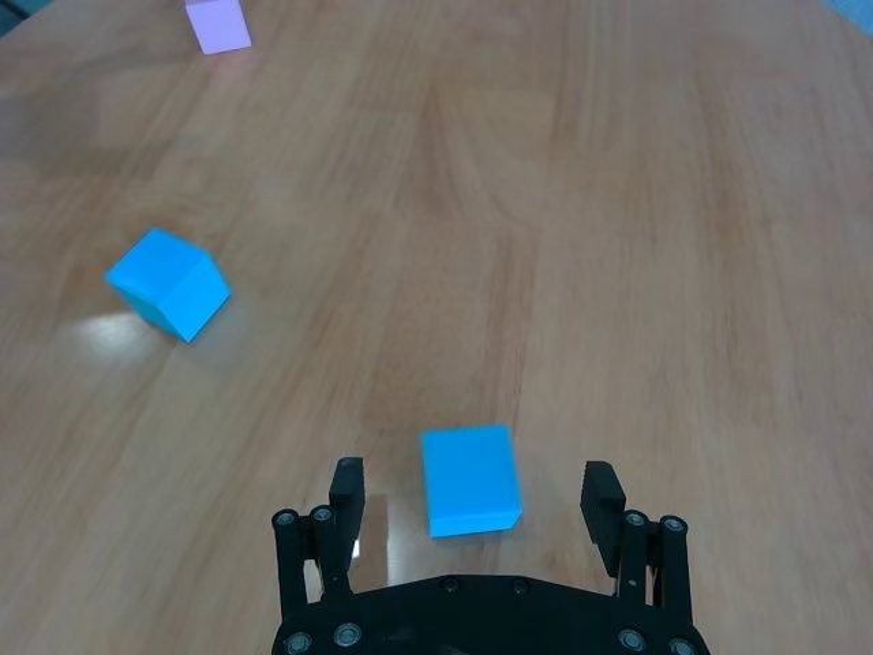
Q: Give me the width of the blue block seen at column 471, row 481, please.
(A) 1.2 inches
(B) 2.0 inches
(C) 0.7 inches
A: A
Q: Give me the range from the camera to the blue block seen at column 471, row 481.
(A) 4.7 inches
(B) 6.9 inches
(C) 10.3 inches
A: B
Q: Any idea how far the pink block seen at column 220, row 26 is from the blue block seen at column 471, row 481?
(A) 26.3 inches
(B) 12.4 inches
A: B
